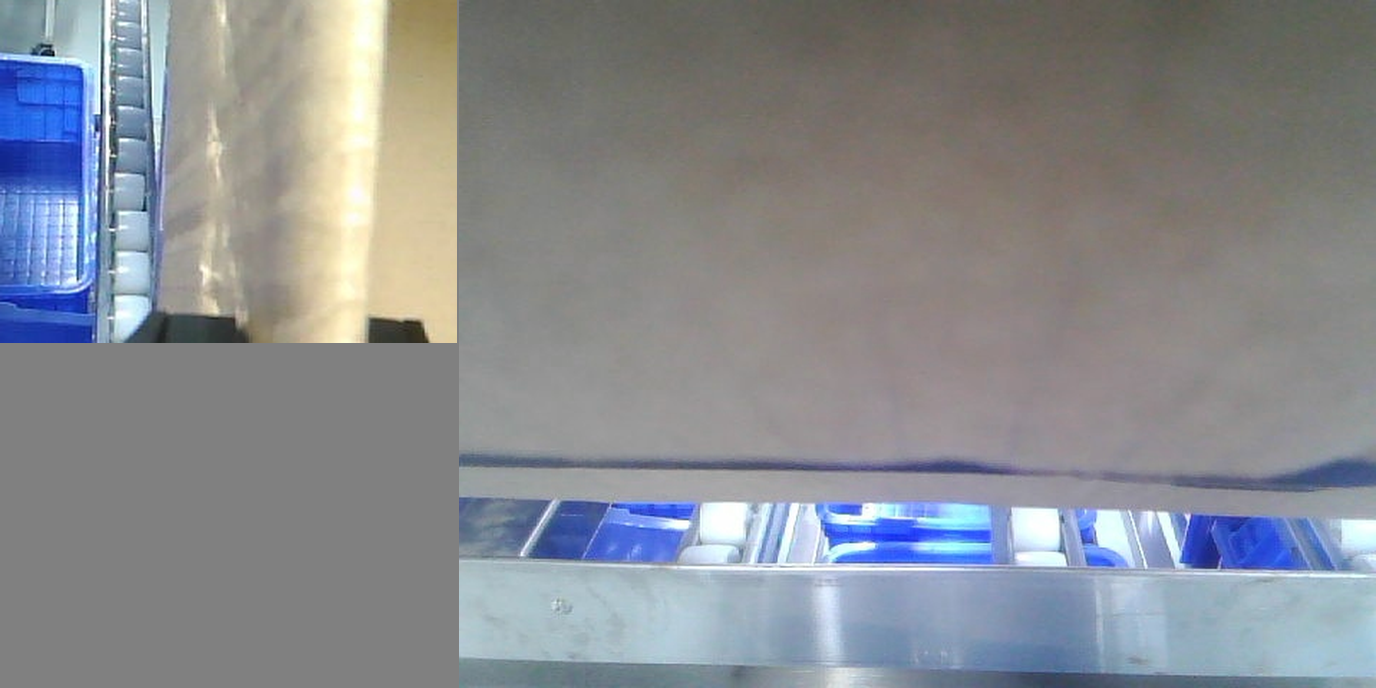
The depth of the surface at x=215, y=162 exceeds that of the surface at x=357, y=318 by 0.054 m.
From the lens, the surface at x=310, y=283 is about 0.092 m away.
In this image, the depth of the surface at x=183, y=48 is roughly 0.187 m.
In camera coordinates, the surface at x=259, y=166 has a depth of 0.111 m.
From the surface at x=215, y=162 to the surface at x=394, y=208 it is 0.211 m.
The depth of the surface at x=407, y=301 is 0.329 m.
The camera is separated from the surface at x=394, y=208 by 0.340 m.
